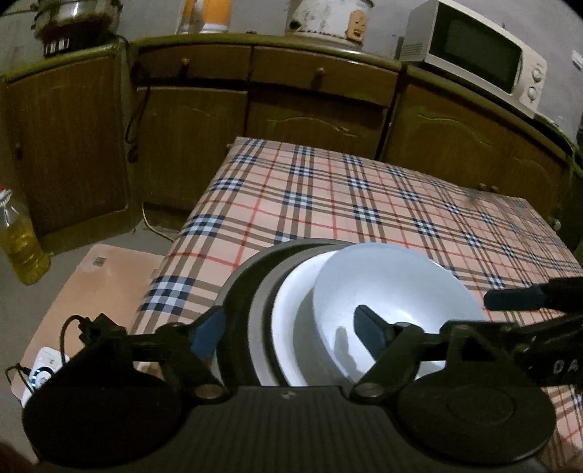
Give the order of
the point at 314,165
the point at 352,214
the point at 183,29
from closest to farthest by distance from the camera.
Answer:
the point at 352,214
the point at 314,165
the point at 183,29

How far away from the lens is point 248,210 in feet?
1.076

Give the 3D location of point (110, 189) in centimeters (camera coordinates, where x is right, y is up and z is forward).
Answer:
(-64.3, 20.8, 79.4)

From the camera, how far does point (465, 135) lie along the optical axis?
2.018 feet

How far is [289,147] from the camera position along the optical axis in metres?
0.542

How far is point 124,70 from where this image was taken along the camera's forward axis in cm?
59.3

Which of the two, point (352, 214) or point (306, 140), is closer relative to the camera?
point (352, 214)

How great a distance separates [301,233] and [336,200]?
10.9cm

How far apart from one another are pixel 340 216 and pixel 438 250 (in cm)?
14.9

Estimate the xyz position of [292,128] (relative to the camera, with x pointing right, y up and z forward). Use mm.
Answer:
(3, 330, 697)

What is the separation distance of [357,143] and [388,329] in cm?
69.5

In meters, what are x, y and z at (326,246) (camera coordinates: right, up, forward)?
(0.034, 0.001, 0.261)

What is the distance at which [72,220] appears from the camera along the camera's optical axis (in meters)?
0.735

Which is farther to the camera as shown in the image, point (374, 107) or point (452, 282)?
point (374, 107)

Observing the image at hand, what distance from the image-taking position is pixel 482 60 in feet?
1.674

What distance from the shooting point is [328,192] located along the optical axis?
1.346 feet

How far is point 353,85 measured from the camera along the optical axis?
581 millimetres

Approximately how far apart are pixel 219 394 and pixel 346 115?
0.734 metres

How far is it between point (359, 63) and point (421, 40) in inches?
11.75

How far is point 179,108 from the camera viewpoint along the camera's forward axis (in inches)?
26.72

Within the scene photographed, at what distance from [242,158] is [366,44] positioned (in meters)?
0.894

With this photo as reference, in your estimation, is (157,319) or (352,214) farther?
(352,214)

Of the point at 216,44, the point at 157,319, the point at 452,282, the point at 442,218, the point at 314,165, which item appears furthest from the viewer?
the point at 216,44
